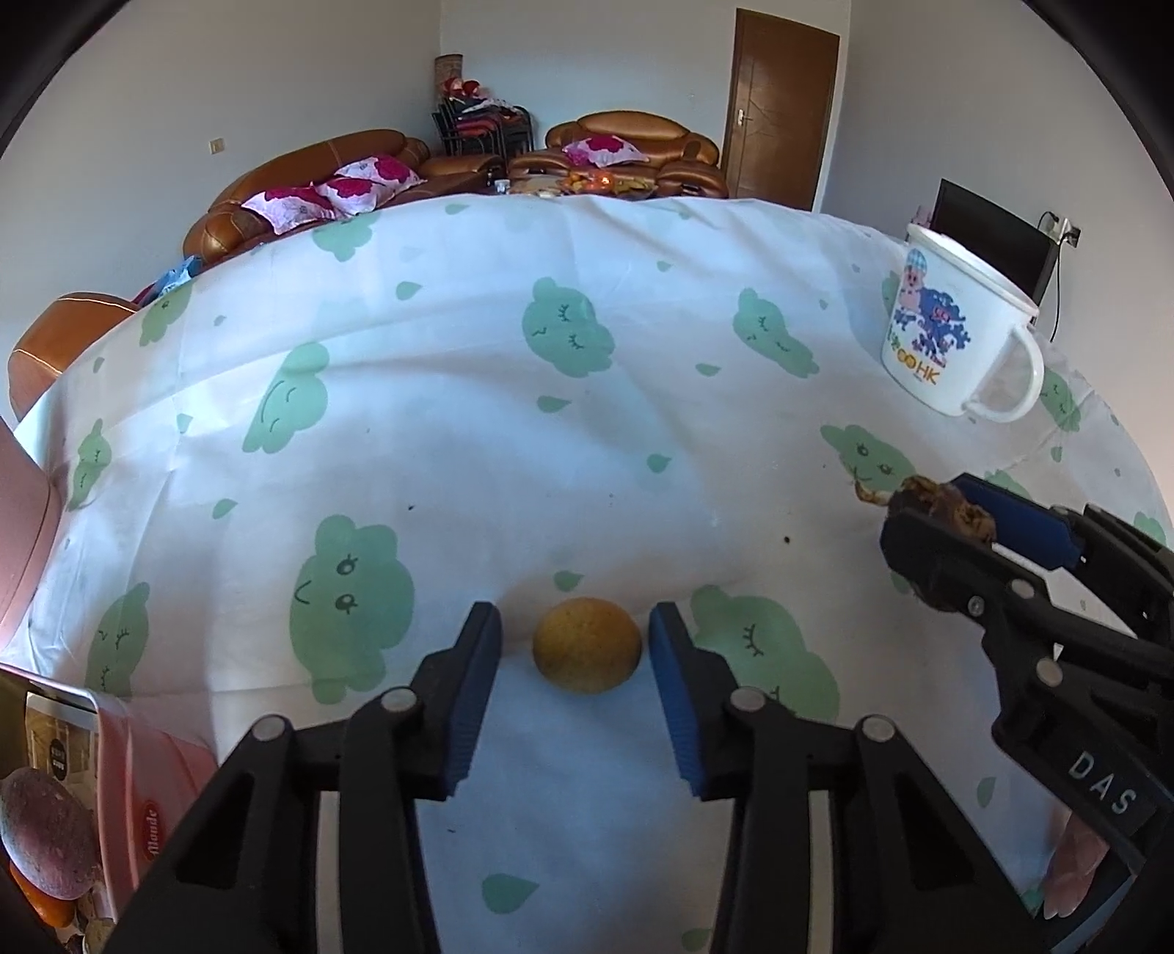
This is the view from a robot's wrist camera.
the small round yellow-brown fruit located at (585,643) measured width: 2.6 centimeters
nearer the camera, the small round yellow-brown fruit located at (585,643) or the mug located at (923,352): the small round yellow-brown fruit
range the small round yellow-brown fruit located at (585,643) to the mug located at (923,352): 25.2 centimeters
